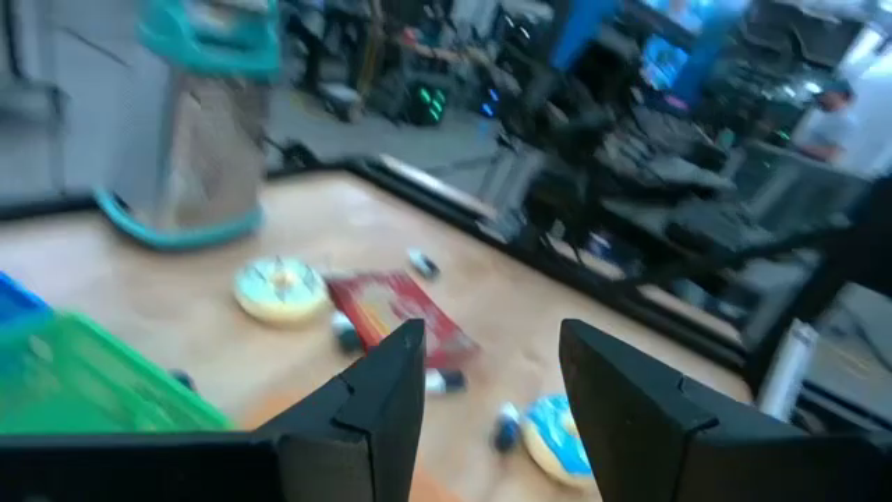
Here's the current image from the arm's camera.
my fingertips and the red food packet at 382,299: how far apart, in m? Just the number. 0.401
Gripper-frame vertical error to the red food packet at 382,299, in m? down 0.160
